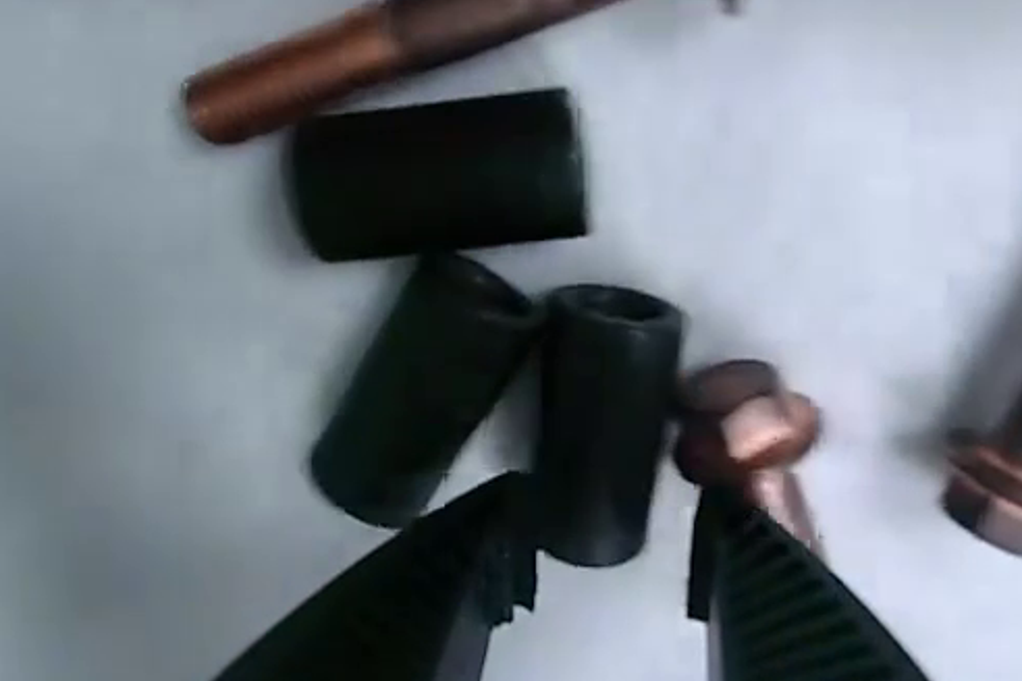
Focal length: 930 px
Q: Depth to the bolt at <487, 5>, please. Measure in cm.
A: 11.7cm.
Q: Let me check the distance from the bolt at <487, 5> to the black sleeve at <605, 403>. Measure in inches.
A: 2.1in.
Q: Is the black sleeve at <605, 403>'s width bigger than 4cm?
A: Nope.
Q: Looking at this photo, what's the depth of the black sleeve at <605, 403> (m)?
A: 0.132m.
